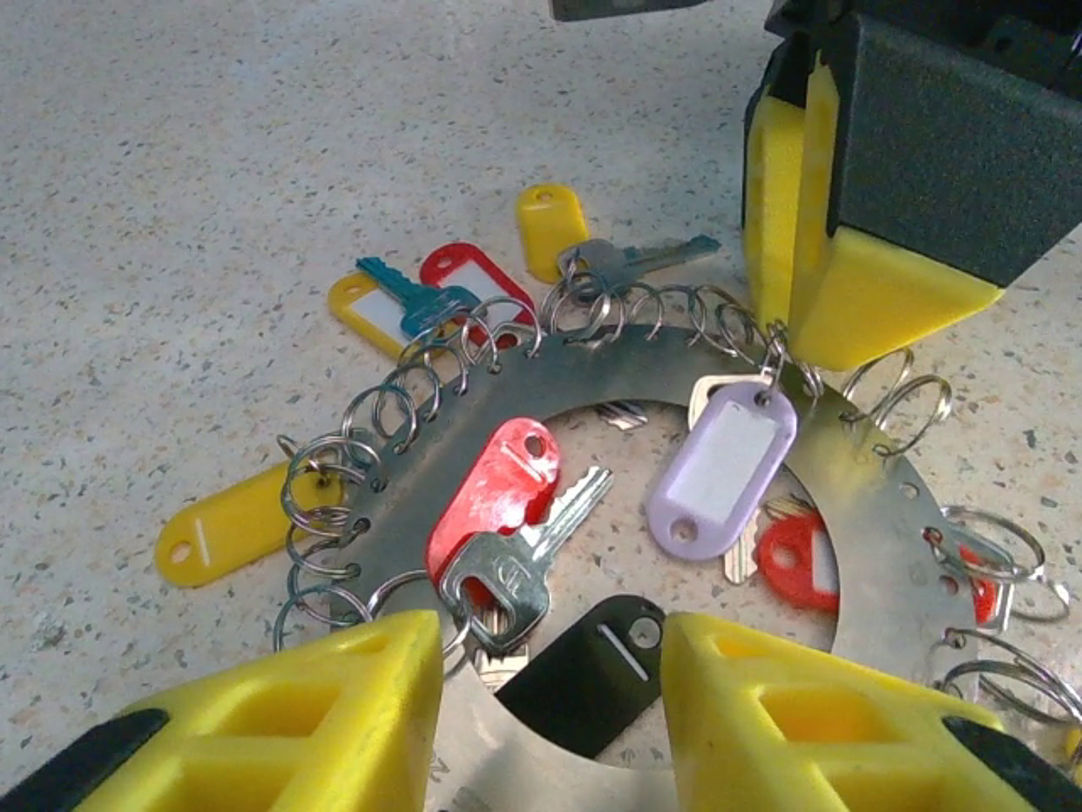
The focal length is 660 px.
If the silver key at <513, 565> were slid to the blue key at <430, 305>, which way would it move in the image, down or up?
up
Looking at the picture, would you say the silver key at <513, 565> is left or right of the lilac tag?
left
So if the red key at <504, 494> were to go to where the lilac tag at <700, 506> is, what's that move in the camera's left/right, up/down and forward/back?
right by 47 mm; down by 3 mm; forward by 0 mm
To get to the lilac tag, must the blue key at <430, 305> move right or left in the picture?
right
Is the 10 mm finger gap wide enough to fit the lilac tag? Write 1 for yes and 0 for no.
0
